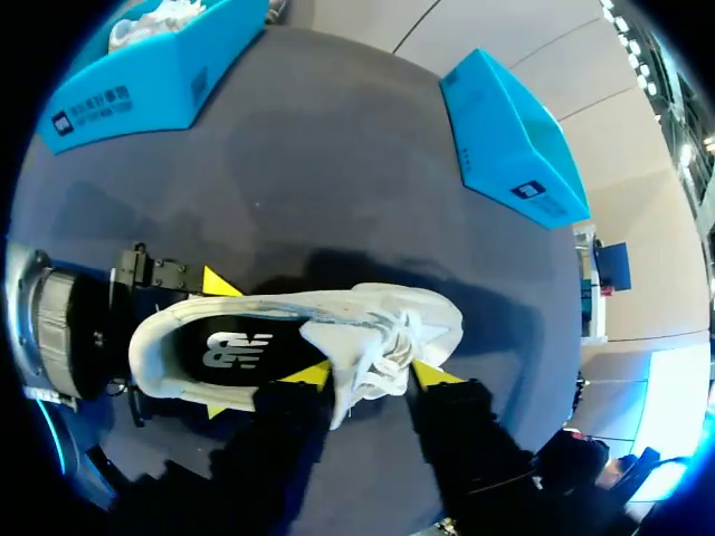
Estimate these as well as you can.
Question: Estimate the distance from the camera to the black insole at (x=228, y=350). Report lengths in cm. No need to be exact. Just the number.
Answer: 15

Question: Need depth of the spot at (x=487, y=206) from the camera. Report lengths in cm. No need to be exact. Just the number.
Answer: 37

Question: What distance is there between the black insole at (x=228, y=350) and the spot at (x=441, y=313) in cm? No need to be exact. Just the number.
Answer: 19

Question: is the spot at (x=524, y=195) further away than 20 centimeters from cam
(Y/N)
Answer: Y

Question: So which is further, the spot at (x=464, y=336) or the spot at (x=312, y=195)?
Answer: spot at (x=464, y=336)

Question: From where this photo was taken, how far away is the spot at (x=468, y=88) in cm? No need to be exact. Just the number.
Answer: 31

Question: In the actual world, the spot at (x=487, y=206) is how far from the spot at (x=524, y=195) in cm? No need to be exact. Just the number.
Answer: 8

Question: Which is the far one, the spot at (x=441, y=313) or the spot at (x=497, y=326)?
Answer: spot at (x=497, y=326)

